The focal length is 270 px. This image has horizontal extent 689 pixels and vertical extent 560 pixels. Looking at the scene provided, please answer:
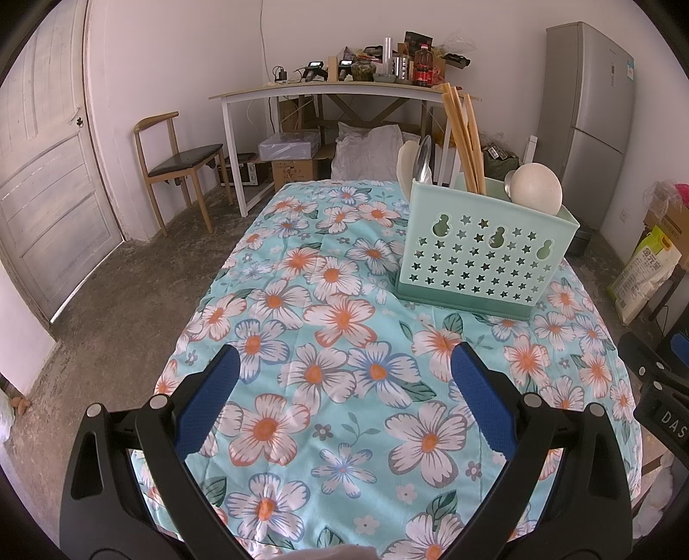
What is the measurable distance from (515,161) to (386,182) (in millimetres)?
1889

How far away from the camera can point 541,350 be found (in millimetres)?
238

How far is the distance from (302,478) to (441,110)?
7.633 ft

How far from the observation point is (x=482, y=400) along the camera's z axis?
0.249 ft

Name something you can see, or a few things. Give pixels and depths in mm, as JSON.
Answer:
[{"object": "flowered tabletop", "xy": [327, 327], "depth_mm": 266}, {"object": "utensil caddy", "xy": [482, 254], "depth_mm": 246}]

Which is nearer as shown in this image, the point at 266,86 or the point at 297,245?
the point at 297,245

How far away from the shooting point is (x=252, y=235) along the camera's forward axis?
41.4 cm

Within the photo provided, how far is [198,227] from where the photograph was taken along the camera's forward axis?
138.2cm

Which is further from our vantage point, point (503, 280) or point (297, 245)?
point (297, 245)

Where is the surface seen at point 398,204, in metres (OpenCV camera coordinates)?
(0.093, -0.123, 0.449)

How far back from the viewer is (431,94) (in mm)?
820

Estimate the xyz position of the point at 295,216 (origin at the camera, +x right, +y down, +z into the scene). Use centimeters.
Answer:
(-8.5, -9.6, 43.3)

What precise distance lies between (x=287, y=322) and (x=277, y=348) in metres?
0.034

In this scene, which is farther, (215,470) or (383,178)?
(383,178)

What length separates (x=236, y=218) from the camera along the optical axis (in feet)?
4.749

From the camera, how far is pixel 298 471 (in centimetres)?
16.1

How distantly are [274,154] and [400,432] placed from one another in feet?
4.642

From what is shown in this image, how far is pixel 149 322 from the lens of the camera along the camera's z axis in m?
0.860
